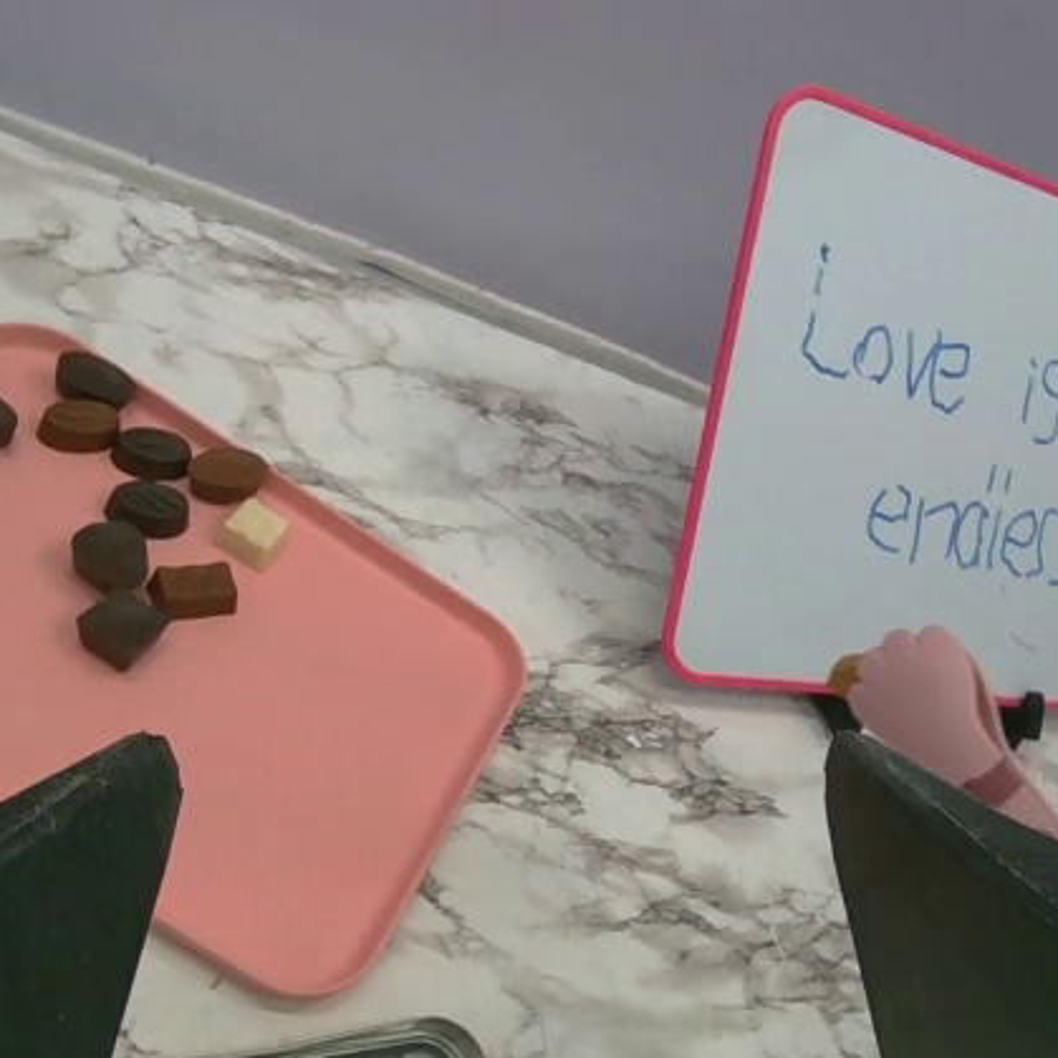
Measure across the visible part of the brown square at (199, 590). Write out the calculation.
Actual span ~ 3.5 cm
Edge pixels: (150, 595), (235, 587)
Apparent span = sqrt((235 - 150)**2 + (595 - 587)**2) = 85 px
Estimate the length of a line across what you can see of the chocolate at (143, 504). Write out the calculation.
Actual span ~ 3.5 cm
Edge pixels: (113, 492), (188, 524)
Apparent span = sqrt((188 - 113)**2 + (524 - 492)**2) = 82 px
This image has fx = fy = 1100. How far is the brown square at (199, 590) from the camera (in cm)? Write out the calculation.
Distance = focal length * actual span / apparent span = 1100 * 3.5 / 85 = 45.3 cm
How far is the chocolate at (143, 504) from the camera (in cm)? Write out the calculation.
Distance = focal length * actual span / apparent span = 1100 * 3.5 / 82 = 47.0 cm
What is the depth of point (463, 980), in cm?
43.8
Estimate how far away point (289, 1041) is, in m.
0.39
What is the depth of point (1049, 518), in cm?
66.4
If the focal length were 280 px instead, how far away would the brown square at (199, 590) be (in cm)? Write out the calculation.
Distance = focal length * actual span / apparent span = 280 * 3.5 / 85 = 11.5 cm
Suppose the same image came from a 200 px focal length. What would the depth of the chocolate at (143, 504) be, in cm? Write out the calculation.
Distance = focal length * actual span / apparent span = 200 * 3.5 / 82 = 8.5 cm
